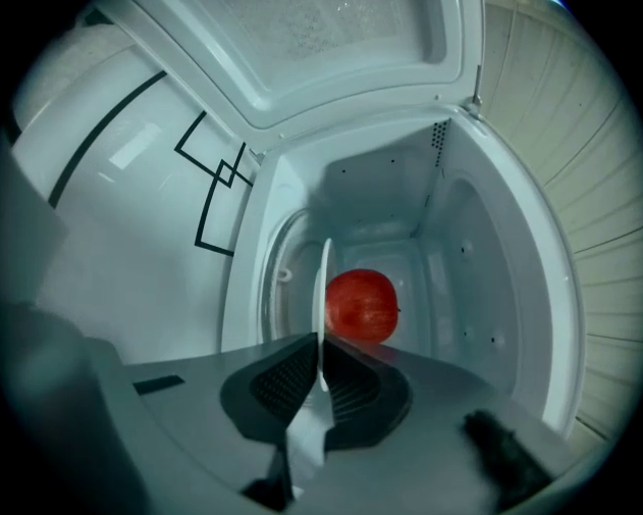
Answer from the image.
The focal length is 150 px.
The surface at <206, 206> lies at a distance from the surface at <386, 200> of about 236 mm.
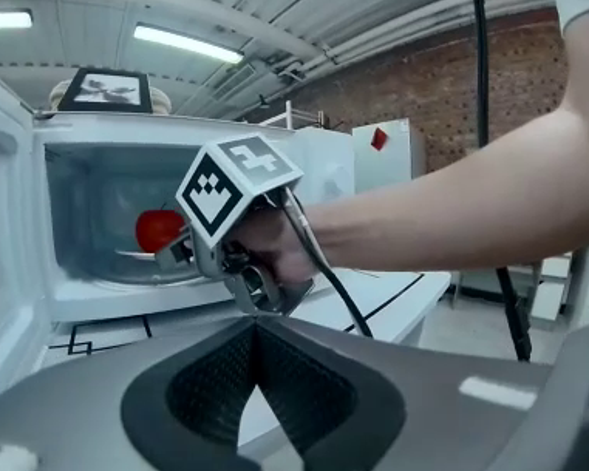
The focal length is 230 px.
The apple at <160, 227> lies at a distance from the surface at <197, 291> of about 110 mm.
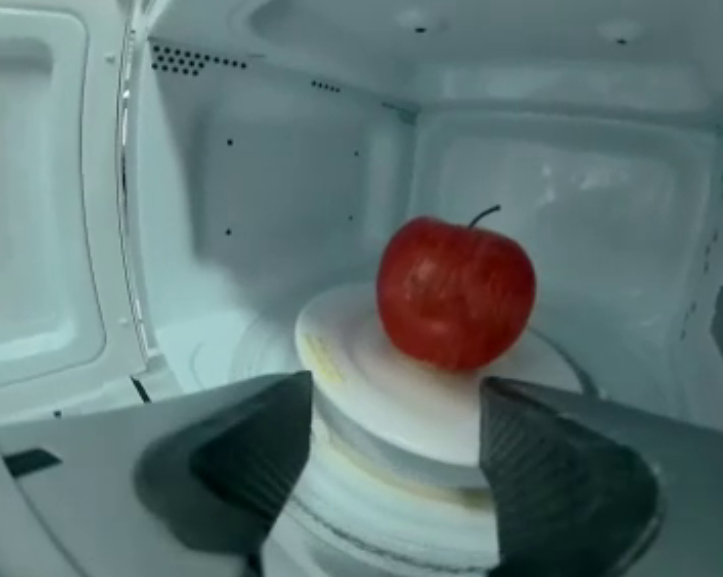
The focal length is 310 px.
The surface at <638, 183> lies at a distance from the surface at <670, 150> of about 37 mm.
